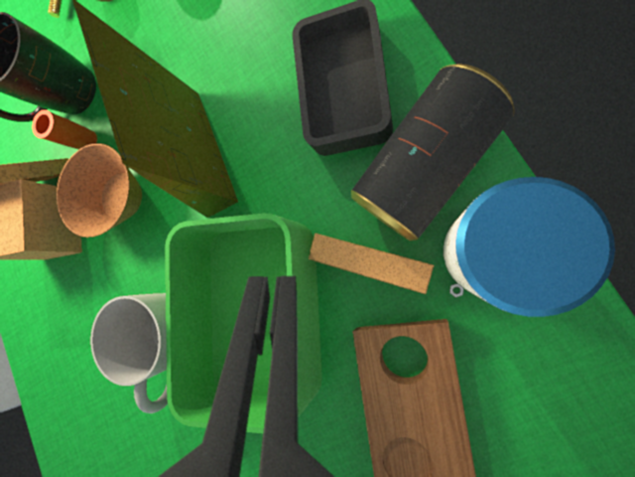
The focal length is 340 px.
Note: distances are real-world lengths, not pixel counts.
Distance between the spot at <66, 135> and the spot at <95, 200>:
76 mm
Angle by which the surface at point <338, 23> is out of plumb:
0°
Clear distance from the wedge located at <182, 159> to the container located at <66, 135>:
109 mm
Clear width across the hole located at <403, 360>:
39 mm
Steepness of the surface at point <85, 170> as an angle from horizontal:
60°
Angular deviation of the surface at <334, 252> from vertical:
90°
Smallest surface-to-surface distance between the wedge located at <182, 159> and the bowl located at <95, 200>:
54 mm
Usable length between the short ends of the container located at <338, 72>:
108 mm
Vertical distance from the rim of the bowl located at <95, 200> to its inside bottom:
36 mm
